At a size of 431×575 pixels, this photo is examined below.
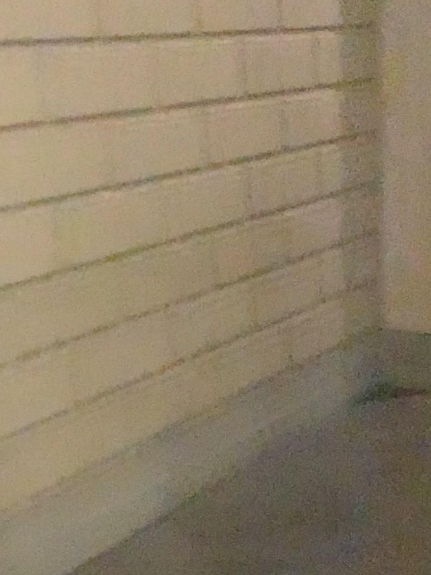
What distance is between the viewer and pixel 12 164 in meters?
3.76

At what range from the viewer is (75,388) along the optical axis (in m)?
4.17

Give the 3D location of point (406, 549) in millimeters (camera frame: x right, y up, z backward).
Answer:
(744, -1021, -4046)

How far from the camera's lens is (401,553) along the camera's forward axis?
13.2 ft

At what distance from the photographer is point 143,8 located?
14.3 feet

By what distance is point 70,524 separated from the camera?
165 inches

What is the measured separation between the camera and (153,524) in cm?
437

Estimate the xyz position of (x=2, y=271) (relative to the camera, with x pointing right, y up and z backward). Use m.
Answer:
(-0.78, 0.06, -3.76)

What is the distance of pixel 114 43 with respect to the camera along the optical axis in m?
4.21

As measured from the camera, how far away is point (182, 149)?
15.3 ft

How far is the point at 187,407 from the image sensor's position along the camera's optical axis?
4857mm
